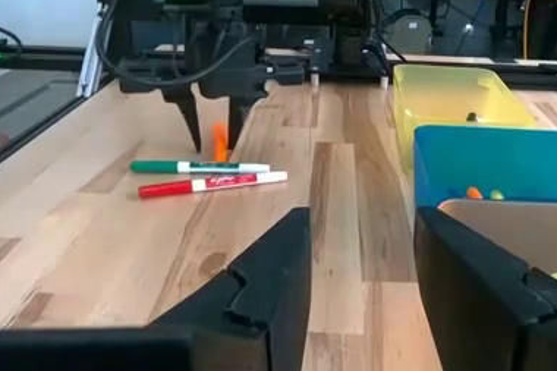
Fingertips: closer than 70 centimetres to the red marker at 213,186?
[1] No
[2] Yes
2
